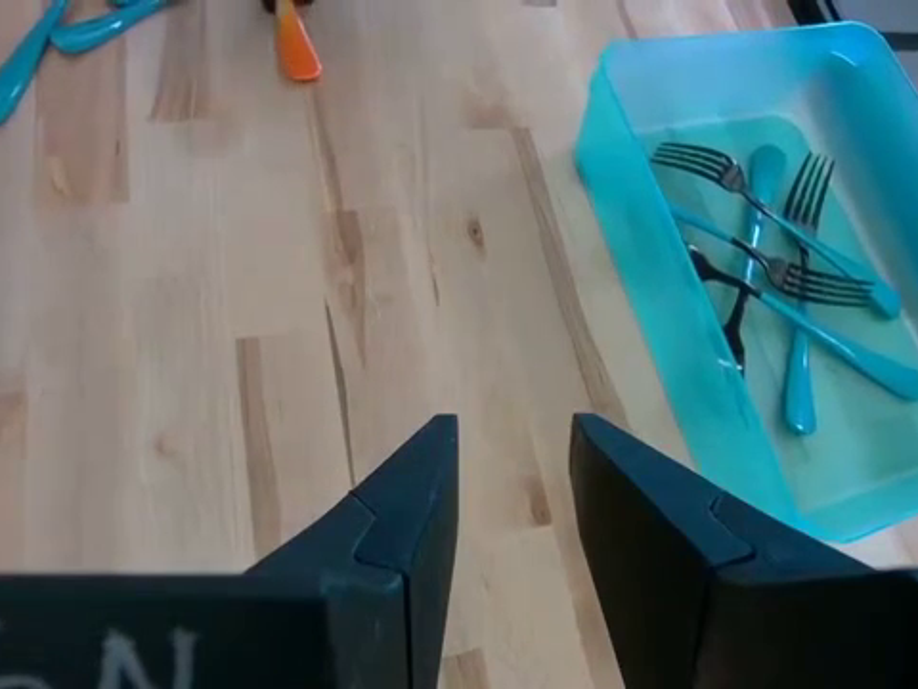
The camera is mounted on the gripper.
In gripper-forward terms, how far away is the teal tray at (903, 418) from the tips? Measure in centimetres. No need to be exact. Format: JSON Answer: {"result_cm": 21}
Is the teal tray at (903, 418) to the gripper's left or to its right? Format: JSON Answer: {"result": "right"}
